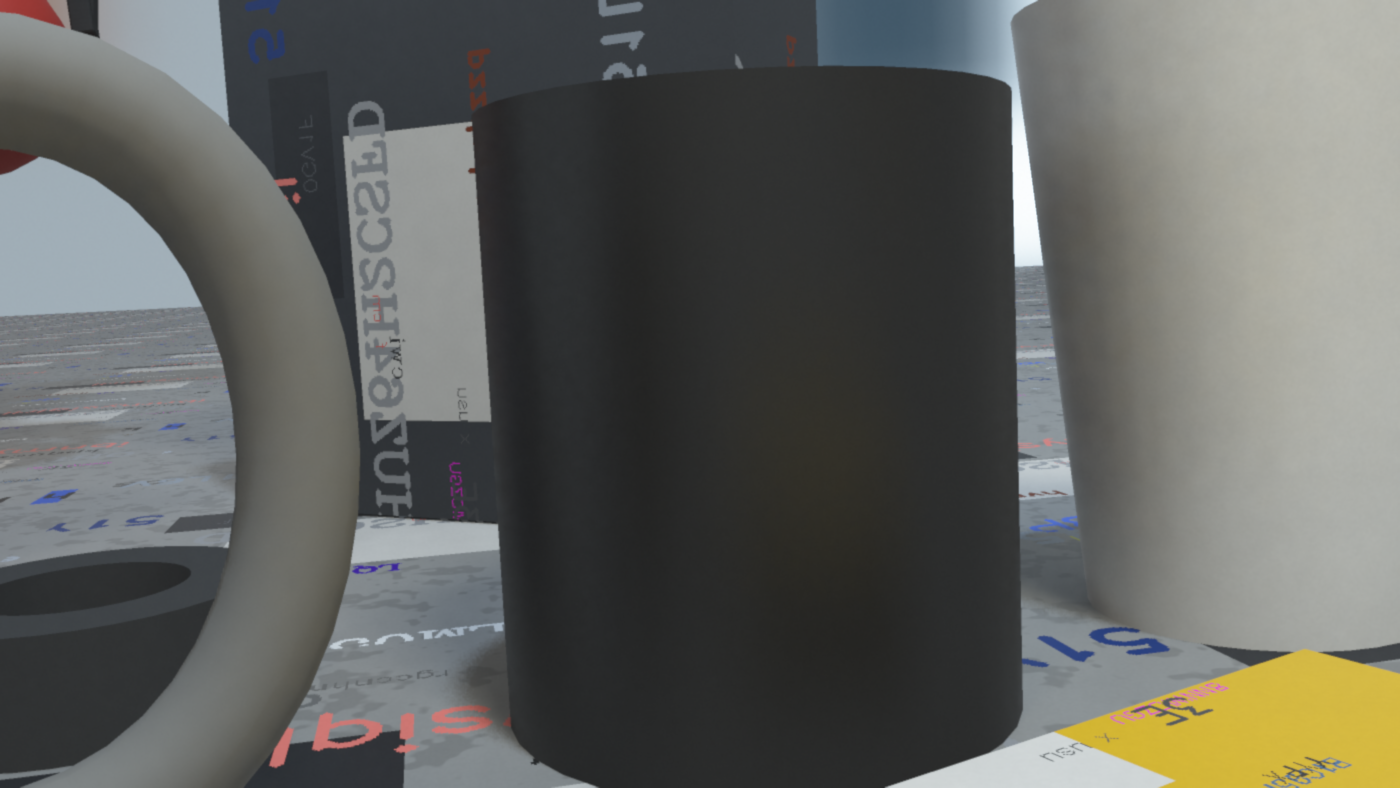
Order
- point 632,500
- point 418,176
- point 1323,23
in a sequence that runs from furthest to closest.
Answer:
point 418,176 → point 1323,23 → point 632,500

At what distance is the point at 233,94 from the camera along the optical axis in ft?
1.117

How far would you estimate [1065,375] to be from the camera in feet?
0.707

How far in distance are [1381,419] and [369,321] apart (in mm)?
243

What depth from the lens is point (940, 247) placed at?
0.481 feet

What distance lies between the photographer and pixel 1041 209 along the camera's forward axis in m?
0.214

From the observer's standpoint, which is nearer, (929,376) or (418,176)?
(929,376)

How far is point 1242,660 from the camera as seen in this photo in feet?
0.622

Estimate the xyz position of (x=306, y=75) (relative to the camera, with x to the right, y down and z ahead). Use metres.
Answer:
(-0.107, -0.086, 0.328)

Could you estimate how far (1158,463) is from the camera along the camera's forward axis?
0.645ft

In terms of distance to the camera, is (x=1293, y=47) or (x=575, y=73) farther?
(x=575, y=73)

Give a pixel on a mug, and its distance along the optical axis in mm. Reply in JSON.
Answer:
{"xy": [755, 423], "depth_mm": 141}

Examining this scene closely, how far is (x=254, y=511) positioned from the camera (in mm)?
98

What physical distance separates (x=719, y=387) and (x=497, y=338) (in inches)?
1.43

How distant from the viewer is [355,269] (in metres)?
0.329

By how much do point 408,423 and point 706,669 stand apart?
0.655 feet

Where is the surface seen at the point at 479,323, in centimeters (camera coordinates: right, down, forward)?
(-5.7, -1.8, 31.3)
